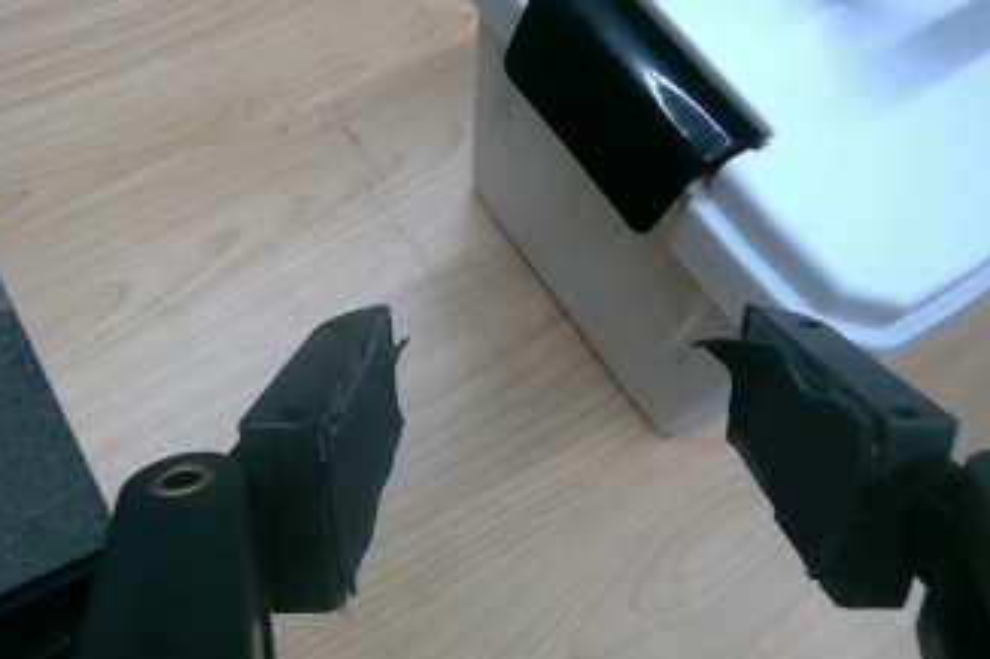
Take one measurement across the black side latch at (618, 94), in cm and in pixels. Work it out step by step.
Actual size ≈ 3.6 cm
Endpoints: (563, 139), (677, 47)
Size in the image = √((677 − 563)² + (139 − 47)²) = 146 px
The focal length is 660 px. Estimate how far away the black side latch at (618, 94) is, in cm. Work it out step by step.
Depth = focal length × actual size ÷ size in the image = 660 × 3.6 ÷ 146 = 16.3 cm
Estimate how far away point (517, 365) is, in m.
0.288
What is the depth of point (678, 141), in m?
0.157
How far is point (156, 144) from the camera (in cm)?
30.9
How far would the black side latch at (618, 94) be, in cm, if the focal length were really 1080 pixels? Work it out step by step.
Depth = focal length × actual size ÷ size in the image = 1080 × 3.6 ÷ 146 = 26.6 cm
